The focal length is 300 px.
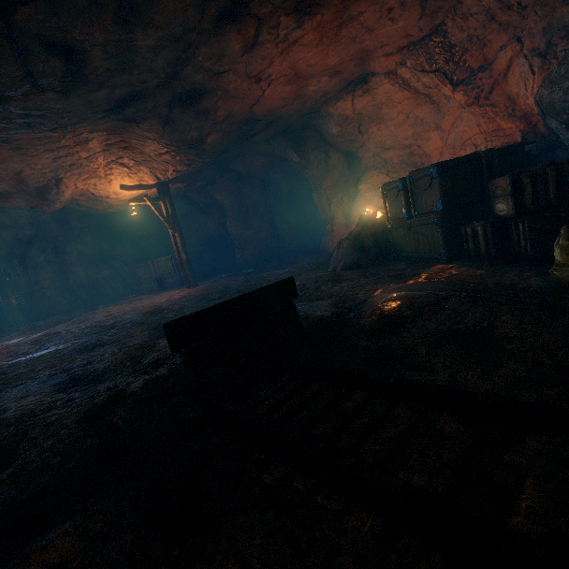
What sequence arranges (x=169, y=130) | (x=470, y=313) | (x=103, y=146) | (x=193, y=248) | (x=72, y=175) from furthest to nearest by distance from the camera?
(x=193, y=248) > (x=72, y=175) > (x=103, y=146) > (x=169, y=130) > (x=470, y=313)

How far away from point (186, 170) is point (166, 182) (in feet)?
3.97

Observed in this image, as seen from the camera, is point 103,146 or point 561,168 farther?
point 103,146

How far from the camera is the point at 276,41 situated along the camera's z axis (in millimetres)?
5819

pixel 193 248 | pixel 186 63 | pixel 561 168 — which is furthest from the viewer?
pixel 193 248

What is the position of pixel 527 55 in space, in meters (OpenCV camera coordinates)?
(4.88, -4.60, 6.07)

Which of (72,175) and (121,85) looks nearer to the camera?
(121,85)

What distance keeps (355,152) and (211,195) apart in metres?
9.01

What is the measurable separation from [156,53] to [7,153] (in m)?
6.36

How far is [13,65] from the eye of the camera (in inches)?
176

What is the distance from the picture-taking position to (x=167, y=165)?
1119 centimetres

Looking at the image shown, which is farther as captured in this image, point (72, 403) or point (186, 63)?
point (186, 63)

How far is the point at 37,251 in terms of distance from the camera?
648 inches

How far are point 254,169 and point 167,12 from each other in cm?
993

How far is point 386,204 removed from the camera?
23.8 feet

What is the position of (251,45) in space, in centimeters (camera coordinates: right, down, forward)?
(-64, -463, 586)

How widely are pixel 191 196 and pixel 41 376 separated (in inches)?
580

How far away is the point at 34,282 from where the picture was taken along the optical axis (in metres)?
16.4

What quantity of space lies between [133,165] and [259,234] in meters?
7.59

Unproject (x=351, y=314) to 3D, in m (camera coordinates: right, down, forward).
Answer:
(0.85, 0.38, 3.79)

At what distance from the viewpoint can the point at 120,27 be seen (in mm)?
4507

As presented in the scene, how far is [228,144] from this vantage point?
10.3 metres

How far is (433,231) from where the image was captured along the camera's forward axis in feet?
18.9
